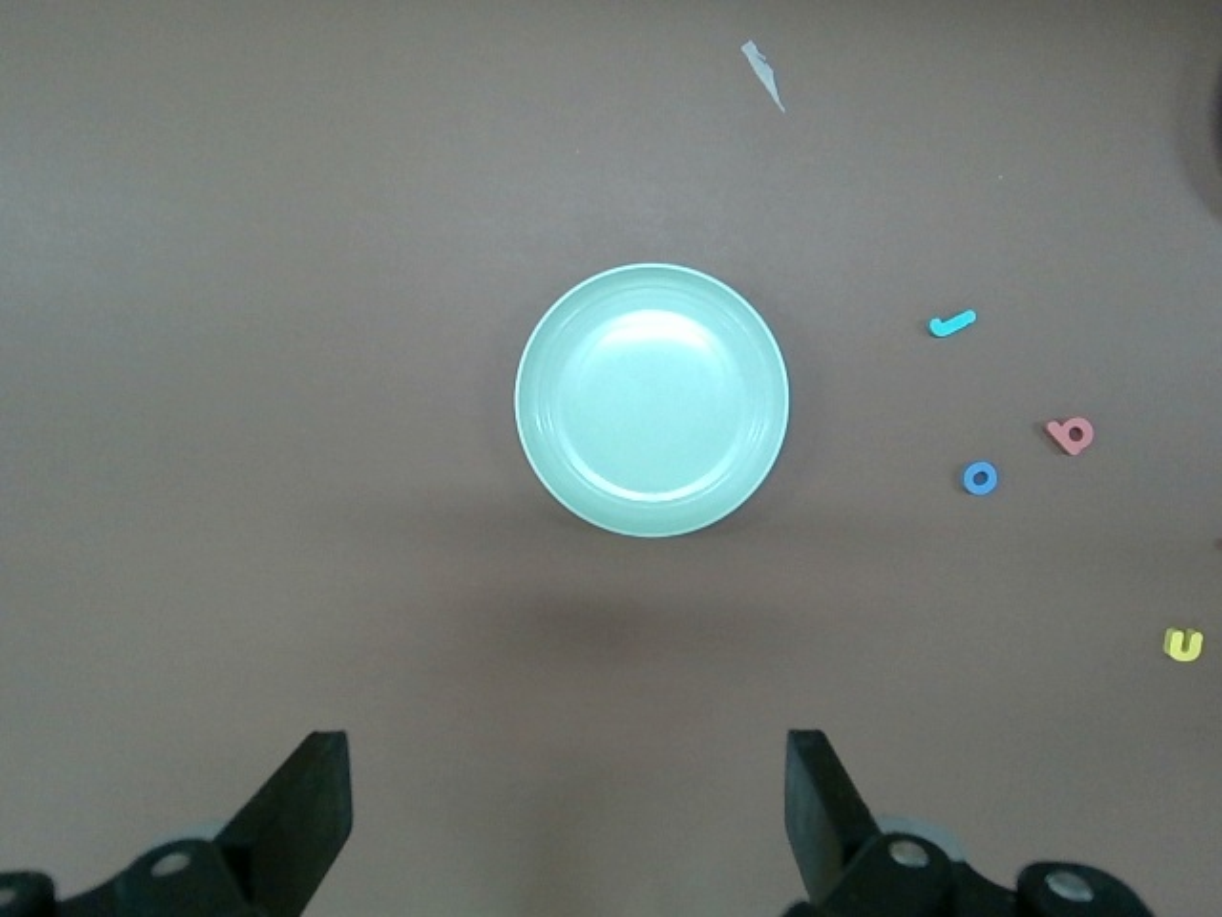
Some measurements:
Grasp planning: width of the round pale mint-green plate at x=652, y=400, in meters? 0.196 meters.
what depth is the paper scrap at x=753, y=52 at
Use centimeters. 52.1 centimeters.
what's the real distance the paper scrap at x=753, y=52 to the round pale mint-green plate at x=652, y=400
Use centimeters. 25.6 centimeters.
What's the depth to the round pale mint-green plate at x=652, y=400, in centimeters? 55.5 centimeters.
